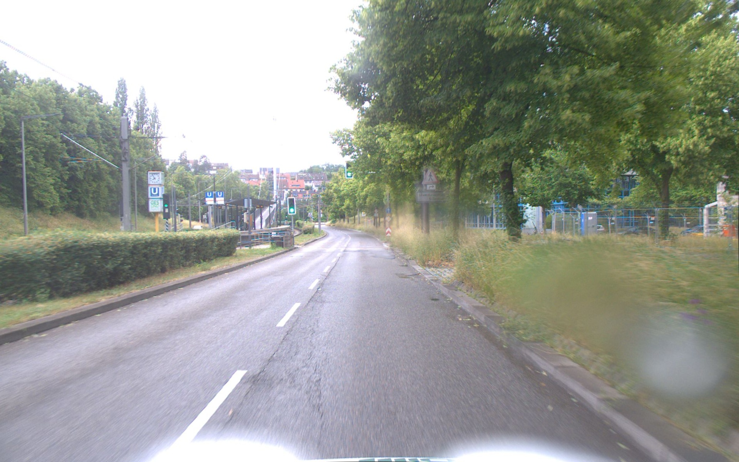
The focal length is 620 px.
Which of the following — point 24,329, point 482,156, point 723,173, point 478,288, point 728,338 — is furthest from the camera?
point 723,173

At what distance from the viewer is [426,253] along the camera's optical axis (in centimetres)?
2505

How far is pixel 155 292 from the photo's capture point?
544 inches

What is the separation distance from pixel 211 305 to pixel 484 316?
543cm

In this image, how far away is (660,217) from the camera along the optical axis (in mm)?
32168

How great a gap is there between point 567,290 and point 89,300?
851cm

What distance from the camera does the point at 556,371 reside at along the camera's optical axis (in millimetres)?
6545

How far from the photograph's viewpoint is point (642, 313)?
493cm

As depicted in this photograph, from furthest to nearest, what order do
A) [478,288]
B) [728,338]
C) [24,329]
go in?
[478,288], [24,329], [728,338]

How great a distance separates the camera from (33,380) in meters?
6.23

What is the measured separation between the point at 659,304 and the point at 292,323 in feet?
20.2

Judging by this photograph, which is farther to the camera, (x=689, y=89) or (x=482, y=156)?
(x=482, y=156)

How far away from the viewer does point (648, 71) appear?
14.2m

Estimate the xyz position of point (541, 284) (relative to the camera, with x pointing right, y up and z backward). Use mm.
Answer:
(2181, -719, -8154)

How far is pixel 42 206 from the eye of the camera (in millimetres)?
67272

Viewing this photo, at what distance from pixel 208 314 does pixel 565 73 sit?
26.1 ft

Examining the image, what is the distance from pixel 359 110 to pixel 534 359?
27.2 ft

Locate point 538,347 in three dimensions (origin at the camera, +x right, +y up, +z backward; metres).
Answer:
(1.95, -1.37, -7.42)

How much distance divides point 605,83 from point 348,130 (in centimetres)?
2552

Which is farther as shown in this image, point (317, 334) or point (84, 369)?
point (317, 334)

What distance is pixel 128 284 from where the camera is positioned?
16275 mm

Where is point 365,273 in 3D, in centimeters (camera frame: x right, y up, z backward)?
(-35, -149, -2094)

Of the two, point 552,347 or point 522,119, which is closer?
point 552,347
